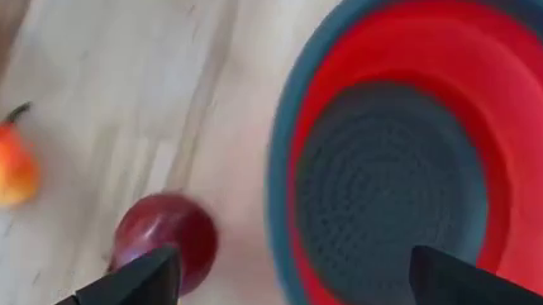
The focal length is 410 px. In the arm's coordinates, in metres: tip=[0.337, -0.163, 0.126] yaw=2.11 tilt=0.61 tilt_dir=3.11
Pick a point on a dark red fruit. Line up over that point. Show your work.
Dark red fruit: at (168, 233)
Spot straight below the gripper: (189, 261)
Gap right in the image ≈ -0.019 m
Gap up in the image ≈ 0.013 m
Image right, in the arm's axes = (cos(yaw), sin(yaw)) = (cos(2.11), sin(2.11)) = (-0.513, 0.858)
Image up, in the arm's axes = (-sin(yaw), cos(yaw)) = (-0.858, -0.513)
Move = gap right × image right + gap up × image up = -0.019 × (-0.513, 0.858) + 0.013 × (-0.858, -0.513) = (-0.001, -0.023) m
Target = tip + move = (0.337, -0.163) + (-0.001, -0.023) = (0.336, -0.186) m
Distance to move = √((-0.001)² + (-0.023)²) = 0.023 m
Lined up already (within 0.02 m)? 0.023 ≥ 0.02, so no
